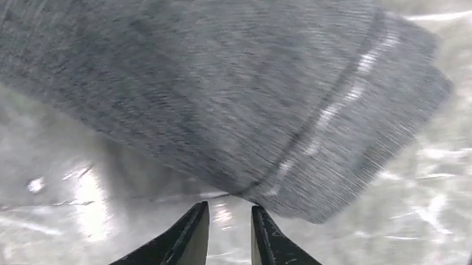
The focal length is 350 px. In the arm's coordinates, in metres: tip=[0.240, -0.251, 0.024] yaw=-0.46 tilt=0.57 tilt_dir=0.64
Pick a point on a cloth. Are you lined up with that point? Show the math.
Cloth: pixel (227, 71)
Spot straight below the gripper: (222, 199)
Offset right in the image: about 0.002 m
Offset up in the image: about 0.058 m
Image right, in the arm's axes = (cos(yaw), sin(yaw)) = (cos(-0.46), sin(-0.46)) = (0.896, -0.444)
Image up, in the arm's axes = (-sin(yaw), cos(yaw)) = (0.444, 0.896)
Move = offset right * image right + offset up * image up = 0.002 * (0.896, -0.444) + 0.058 * (0.444, 0.896) = (0.028, 0.051) m
New position = tip + move = (0.240, -0.251) + (0.028, 0.051) = (0.268, -0.200) m
Distance to move = sqrt(0.028^2 + 0.051^2) = 0.058 m
Lined up (within 0.02 m)? 0.058 >= 0.02, so no
